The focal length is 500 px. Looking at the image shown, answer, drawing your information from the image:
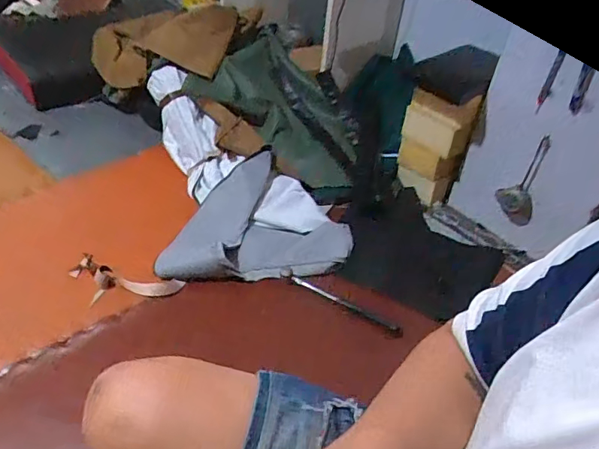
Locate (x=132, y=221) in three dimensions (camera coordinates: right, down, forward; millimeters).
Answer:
(-477, -10, 1434)

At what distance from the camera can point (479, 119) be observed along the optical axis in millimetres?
1086

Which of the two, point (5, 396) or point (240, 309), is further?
point (240, 309)

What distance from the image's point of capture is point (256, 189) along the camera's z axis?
1.244 m

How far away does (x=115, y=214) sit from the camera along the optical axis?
141.3cm

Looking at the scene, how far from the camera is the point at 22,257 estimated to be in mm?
1176

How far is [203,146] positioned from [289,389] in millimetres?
924

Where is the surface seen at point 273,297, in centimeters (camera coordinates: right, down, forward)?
(-5.3, 15.1, 103.3)

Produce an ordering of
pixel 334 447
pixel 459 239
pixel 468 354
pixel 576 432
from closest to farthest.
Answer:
pixel 576 432, pixel 334 447, pixel 468 354, pixel 459 239

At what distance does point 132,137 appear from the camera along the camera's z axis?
1545 millimetres

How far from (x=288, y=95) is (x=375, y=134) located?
25.8 cm

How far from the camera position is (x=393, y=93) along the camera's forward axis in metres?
1.261

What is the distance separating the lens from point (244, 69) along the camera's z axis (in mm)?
1320

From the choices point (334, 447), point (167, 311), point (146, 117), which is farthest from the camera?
point (146, 117)

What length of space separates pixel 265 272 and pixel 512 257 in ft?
1.854

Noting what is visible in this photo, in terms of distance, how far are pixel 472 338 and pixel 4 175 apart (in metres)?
1.248

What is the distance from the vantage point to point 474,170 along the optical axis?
3.849 feet

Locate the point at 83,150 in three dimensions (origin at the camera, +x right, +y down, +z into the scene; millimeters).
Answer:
(-660, -226, 1529)

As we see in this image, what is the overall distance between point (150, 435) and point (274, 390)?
11.7cm

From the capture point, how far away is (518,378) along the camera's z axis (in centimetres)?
31.5

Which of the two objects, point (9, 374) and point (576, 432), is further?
point (9, 374)

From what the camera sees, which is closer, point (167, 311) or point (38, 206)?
point (167, 311)

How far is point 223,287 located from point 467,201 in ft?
2.041
